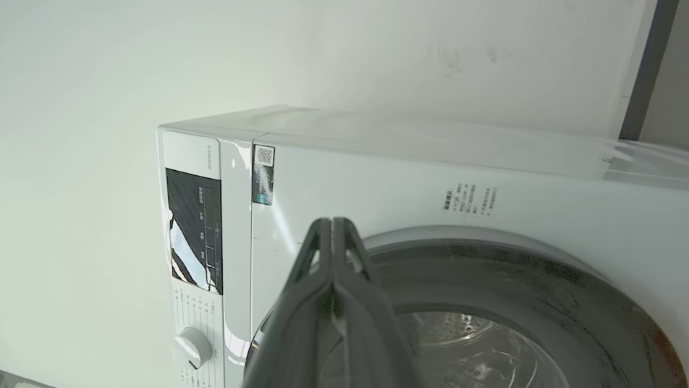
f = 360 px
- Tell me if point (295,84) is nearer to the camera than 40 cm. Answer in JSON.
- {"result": false}
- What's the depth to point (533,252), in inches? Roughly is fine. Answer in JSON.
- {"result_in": 13}
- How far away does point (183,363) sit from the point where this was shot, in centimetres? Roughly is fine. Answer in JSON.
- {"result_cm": 50}
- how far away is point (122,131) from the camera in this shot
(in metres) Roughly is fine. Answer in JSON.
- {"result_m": 1.04}
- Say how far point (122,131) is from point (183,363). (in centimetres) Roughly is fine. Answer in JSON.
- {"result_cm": 81}
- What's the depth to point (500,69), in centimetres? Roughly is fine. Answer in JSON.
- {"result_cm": 87}
